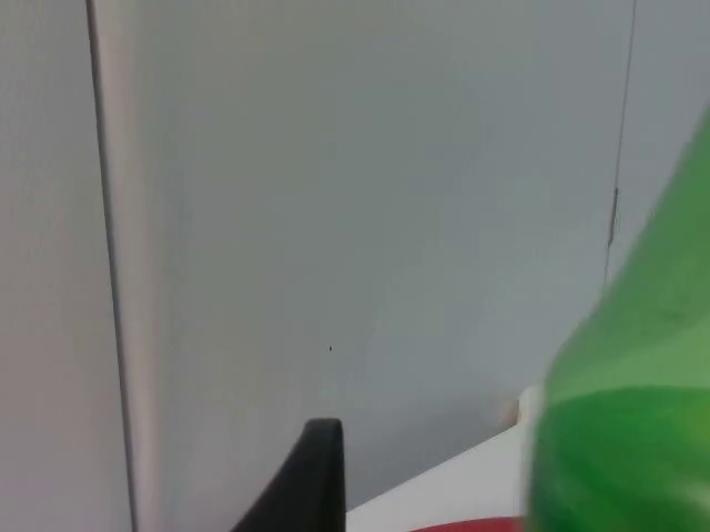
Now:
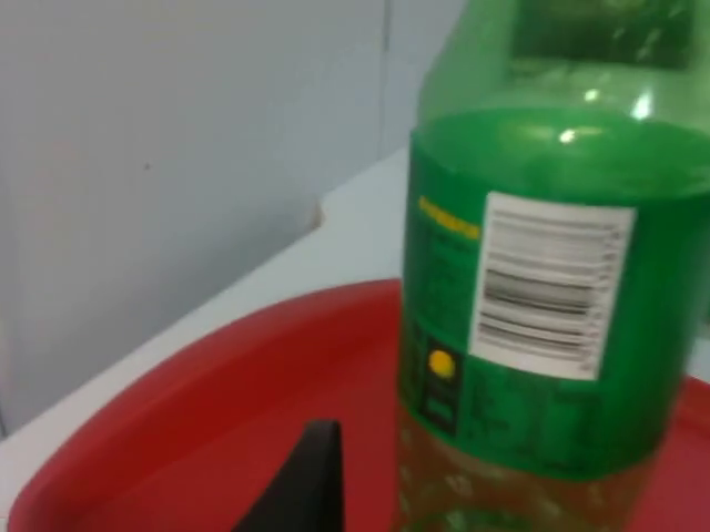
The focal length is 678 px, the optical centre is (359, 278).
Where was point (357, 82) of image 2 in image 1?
[581, 274]
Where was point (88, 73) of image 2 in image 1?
[283, 257]
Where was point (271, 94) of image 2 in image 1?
[476, 283]
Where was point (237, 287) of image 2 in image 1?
[406, 488]
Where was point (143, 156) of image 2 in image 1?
[328, 337]
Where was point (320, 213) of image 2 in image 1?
[518, 411]
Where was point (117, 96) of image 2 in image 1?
[308, 279]
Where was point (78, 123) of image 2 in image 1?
[265, 303]
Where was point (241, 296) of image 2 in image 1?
[407, 500]
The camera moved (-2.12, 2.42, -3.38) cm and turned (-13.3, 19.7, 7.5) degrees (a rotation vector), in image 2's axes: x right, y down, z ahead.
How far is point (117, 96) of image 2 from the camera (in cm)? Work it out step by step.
Same point in image 1: (308, 279)
Lens distortion: small
Corrected for the turn = (308, 279) rotated by (13.3, -19.7, -7.5) degrees = (41, 134)
Shift in x = 41 - 117 = -76 px
Pixels from centre = 41 - 359 = -318 px
Depth = (focal length × move right - pixels from centre × move ahead) / shift = (678 × (-2.12) - (-318) × (-3.38)) / (-76) = (-1437.36 - 1074.84) / (-76) = -2512.2 / (-76) = 33.1 cm
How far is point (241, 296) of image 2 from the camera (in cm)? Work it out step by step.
Same point in image 1: (407, 500)
Lens distortion: small
Corrected for the turn = (407, 500) rotated by (13.3, -19.7, -7.5) degrees = (190, 346)
Shift in x = 190 - 241 = -51 px
Pixels from centre = 190 - 359 = -169 px
Depth = (focal length × move right - pixels from centre × move ahead) / shift = (678 × (-2.12) - (-169) × (-3.38)) / (-51) = (-1437.36 - 571.22) / (-51) = -2008.58 / (-51) = 39.4 cm
